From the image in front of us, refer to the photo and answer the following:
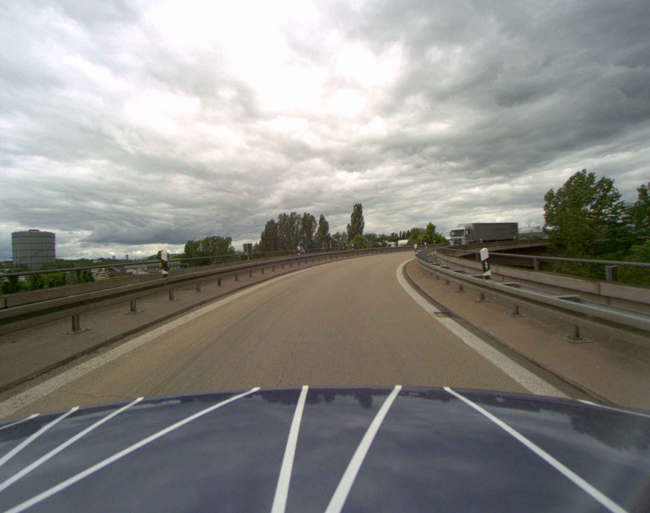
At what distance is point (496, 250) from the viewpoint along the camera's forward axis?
49.5m

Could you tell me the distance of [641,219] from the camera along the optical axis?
147 ft

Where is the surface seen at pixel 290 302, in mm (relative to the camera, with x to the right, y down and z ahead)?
(-1050, 1338, 7993)

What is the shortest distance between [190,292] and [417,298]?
7.24m

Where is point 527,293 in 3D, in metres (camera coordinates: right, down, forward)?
(4.61, 0.85, 6.71)

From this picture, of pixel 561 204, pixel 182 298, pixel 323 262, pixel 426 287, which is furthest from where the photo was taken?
pixel 561 204

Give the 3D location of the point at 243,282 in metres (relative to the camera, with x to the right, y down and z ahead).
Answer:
(-3.43, 1.10, 11.30)

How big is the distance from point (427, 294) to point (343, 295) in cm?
255

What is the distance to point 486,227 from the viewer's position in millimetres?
47248

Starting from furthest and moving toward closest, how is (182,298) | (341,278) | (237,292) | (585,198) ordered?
(585,198) > (341,278) > (237,292) > (182,298)

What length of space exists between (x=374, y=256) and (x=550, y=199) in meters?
41.1

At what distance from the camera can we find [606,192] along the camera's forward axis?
47616mm

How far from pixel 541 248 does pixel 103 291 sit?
69751 mm

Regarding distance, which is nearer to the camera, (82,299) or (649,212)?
(82,299)

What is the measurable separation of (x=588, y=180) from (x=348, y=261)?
49.0 metres

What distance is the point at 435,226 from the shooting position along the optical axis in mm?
55078

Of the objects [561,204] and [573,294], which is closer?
[573,294]

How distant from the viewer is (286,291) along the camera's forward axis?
9731mm

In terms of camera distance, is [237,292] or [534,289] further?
[237,292]

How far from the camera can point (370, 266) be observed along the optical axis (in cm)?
1837

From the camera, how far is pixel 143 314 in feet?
20.2

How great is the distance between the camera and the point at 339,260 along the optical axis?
24.1 meters

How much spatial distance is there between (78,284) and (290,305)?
81.9 metres
